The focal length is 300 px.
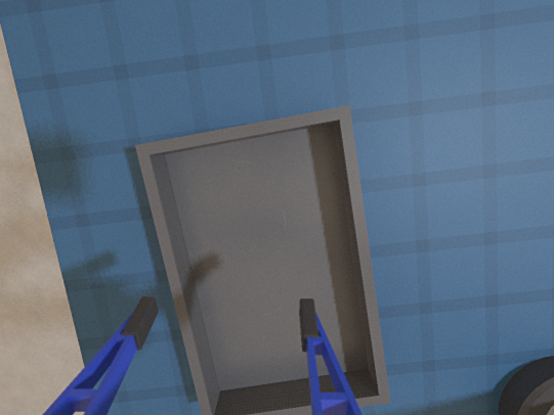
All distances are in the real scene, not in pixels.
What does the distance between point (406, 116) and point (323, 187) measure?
7.5 centimetres

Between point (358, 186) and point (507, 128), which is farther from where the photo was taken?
point (507, 128)

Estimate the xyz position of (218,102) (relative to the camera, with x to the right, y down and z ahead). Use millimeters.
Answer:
(-40, -73, 204)

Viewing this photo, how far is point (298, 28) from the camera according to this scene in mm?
195

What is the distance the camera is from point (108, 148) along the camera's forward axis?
21.1 cm

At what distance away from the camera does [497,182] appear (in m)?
0.21

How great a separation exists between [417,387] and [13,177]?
3.638ft

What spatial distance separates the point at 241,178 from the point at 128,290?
0.12m

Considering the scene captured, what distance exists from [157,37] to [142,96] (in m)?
0.04

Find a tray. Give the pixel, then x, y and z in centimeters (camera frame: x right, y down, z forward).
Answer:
(265, 258), at (-0.8, 3.7, 22.1)

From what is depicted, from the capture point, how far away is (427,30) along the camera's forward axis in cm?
19.5

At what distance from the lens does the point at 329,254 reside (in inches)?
8.68

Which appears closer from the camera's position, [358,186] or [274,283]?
[358,186]

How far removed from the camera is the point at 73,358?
97.3 centimetres

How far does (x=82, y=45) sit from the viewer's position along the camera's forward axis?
7.81 inches

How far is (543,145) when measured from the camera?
0.684 ft

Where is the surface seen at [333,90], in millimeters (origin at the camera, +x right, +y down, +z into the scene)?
(39, -81, 203)
